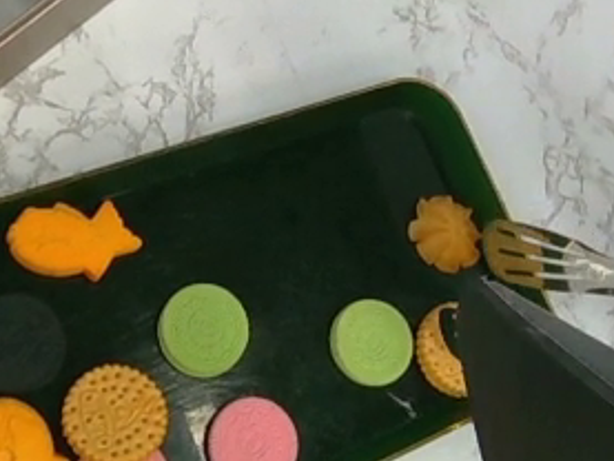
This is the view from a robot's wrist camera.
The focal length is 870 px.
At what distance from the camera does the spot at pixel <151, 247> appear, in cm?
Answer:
43.1 centimeters or so.
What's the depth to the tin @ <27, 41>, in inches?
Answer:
The camera is 16.0 inches from the tin @ <27, 41>.
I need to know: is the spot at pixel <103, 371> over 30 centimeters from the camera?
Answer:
yes
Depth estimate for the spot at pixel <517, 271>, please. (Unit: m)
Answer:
The depth is 0.476 meters.
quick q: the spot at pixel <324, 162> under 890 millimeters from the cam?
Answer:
yes
